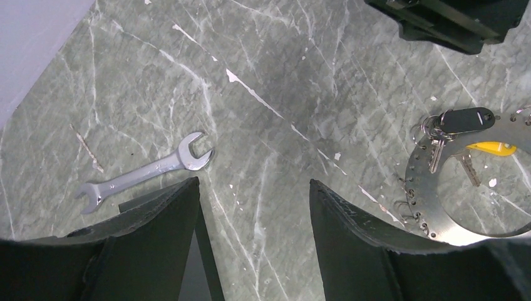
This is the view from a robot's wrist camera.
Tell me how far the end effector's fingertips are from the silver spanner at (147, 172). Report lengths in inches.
approx 10.0 inches
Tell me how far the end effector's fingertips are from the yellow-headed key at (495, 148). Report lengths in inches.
approx 9.6 inches
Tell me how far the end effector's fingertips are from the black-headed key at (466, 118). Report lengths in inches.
approx 8.7 inches
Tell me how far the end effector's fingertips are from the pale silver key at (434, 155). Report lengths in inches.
approx 8.2 inches
